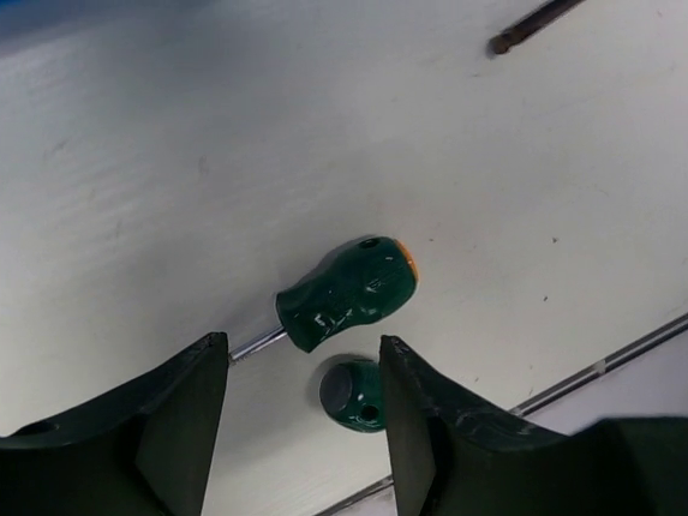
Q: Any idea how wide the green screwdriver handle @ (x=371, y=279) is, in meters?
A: 0.028
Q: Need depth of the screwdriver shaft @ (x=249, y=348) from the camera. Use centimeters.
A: 21.5
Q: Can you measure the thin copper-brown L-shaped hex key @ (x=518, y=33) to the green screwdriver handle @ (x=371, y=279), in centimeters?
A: 12.2
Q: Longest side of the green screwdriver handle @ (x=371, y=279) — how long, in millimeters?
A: 60
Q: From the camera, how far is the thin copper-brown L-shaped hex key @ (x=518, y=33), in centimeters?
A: 19.8
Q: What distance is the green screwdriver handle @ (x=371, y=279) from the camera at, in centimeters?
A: 19.1
